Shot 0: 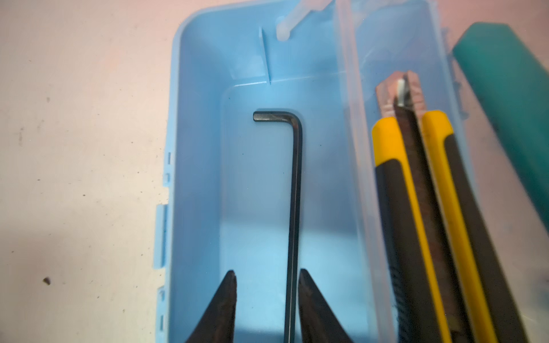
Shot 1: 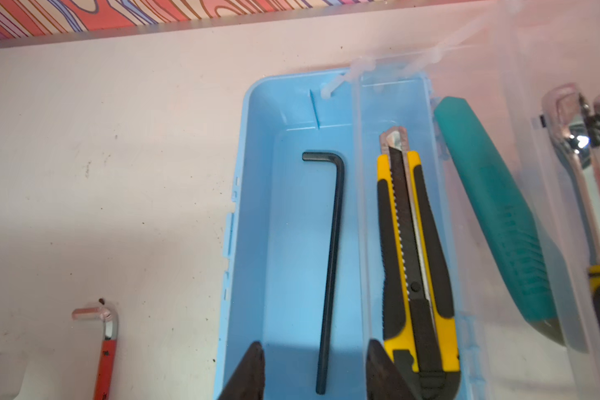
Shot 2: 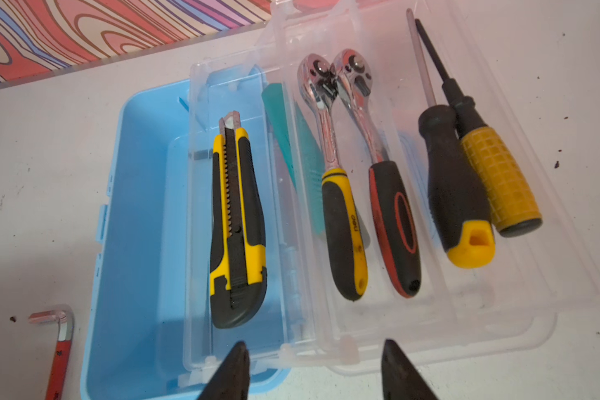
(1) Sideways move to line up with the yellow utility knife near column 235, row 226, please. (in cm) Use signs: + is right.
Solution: -5.1
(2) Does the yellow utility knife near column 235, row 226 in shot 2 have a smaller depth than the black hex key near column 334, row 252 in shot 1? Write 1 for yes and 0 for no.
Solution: 1
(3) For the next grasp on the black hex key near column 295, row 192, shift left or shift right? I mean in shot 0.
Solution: right
